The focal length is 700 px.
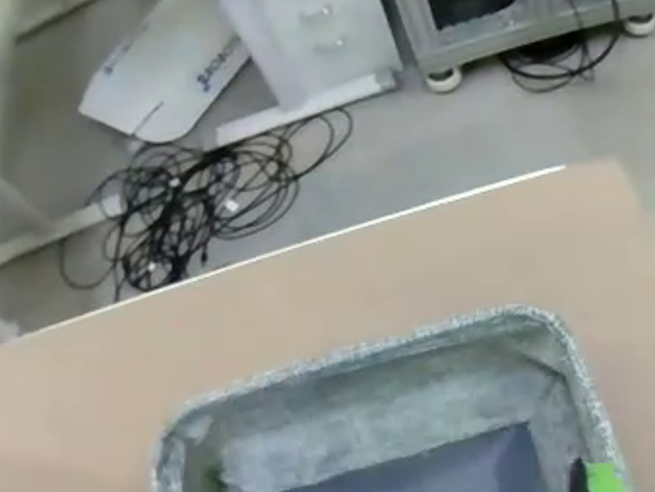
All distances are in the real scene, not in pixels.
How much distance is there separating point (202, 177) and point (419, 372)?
146.1 cm

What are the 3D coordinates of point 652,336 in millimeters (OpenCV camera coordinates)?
(188, 49, 375)

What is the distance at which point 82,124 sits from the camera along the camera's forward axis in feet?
6.648

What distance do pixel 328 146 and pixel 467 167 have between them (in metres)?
0.346

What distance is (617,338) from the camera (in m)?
0.381

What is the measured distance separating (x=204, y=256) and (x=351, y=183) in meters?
0.384

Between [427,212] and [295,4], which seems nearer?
[427,212]

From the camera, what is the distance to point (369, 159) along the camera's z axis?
160.9 cm

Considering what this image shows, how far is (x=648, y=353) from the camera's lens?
1.215 feet

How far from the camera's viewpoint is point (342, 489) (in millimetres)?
381

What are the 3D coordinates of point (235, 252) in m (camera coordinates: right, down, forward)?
(-0.212, 0.014, 1.609)

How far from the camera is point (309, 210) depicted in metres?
1.594

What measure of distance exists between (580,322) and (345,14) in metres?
1.263

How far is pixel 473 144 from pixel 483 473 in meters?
1.251

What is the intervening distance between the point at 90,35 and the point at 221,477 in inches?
85.71

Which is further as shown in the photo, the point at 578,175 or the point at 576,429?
the point at 578,175

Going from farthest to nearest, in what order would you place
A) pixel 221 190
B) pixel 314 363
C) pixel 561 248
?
pixel 221 190 → pixel 561 248 → pixel 314 363

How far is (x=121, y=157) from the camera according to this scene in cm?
189.7

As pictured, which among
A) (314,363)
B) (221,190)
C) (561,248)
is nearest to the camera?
(314,363)

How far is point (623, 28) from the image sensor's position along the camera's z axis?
1552 millimetres

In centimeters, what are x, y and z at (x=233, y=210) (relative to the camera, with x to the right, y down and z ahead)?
(-22.4, -8.7, 166.9)

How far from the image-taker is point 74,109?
81.71 inches

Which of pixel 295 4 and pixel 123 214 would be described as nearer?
pixel 295 4
